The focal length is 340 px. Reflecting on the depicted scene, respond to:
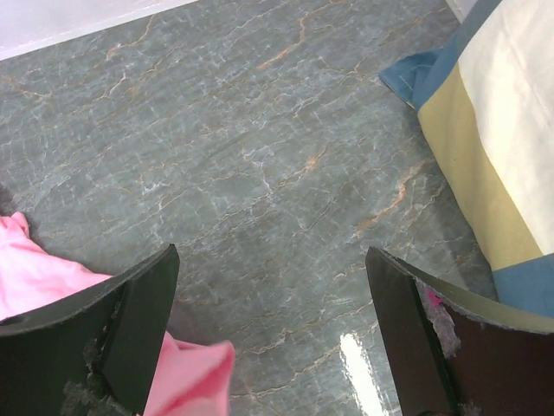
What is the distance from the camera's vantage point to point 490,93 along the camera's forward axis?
28.1 cm

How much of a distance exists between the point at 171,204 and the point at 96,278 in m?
0.120

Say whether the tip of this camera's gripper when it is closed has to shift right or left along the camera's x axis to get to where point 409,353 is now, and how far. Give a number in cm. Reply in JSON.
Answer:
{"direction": "right", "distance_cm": 4.4}

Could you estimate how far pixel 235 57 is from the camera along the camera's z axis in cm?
48.9

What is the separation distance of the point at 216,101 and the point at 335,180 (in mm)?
199

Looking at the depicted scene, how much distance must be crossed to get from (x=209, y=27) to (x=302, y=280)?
1.321 feet

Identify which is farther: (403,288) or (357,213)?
(357,213)

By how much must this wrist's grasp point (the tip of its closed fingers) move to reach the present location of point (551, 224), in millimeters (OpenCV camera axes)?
(210, -9, 104)

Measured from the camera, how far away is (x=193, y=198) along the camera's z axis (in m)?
0.422

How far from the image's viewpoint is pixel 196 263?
395 mm

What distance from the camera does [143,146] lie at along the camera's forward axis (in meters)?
0.454

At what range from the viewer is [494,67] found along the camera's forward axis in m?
0.275

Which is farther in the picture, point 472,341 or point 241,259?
point 241,259

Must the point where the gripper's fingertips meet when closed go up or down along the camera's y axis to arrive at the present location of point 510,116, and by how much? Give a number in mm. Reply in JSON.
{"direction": "up", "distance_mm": 94}

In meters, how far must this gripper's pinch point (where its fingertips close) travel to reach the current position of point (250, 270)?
0.244

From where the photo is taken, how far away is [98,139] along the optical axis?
46.5cm

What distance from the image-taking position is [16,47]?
20.79 inches

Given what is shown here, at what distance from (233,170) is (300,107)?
12.4cm

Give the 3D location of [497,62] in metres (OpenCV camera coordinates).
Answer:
(0.181, -0.119, 0.273)

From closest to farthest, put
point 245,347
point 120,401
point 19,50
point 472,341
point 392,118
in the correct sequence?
point 472,341
point 120,401
point 245,347
point 392,118
point 19,50

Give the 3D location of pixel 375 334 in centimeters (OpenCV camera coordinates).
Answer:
(10.4, 13.1, 35.2)

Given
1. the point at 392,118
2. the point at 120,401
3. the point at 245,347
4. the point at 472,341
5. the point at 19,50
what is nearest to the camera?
the point at 472,341

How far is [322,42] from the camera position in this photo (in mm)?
483

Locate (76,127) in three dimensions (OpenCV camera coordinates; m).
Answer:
(-0.282, -0.114, 0.475)

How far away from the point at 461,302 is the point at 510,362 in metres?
0.028

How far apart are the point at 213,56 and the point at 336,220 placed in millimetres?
302

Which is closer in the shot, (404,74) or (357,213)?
(357,213)
